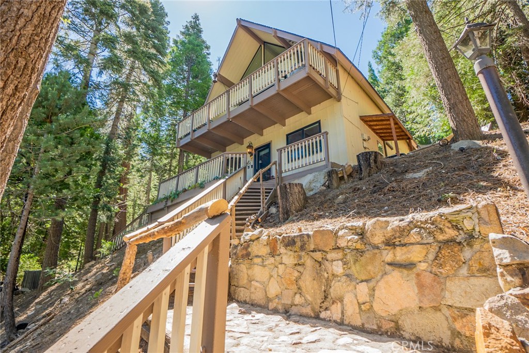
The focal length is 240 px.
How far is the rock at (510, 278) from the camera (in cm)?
185.4
